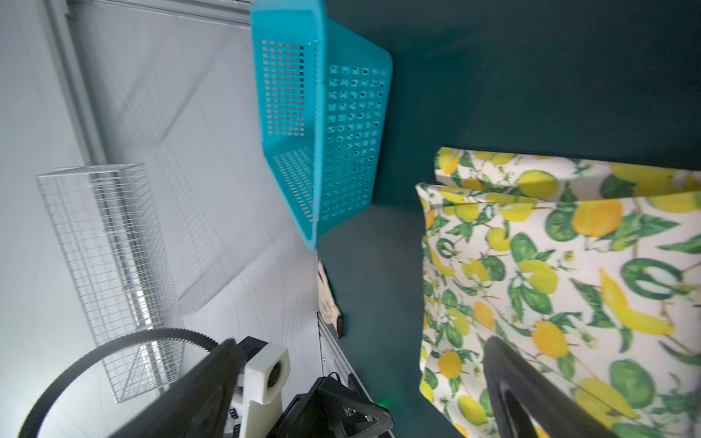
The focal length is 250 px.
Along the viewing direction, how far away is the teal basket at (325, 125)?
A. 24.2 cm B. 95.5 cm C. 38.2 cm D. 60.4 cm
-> A
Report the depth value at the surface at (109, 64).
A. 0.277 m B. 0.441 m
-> B
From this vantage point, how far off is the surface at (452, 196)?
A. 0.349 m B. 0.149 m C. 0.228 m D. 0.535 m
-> C
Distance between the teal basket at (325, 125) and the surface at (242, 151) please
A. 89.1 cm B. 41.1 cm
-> B
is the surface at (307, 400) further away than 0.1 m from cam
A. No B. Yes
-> B
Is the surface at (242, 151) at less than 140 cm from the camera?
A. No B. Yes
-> B
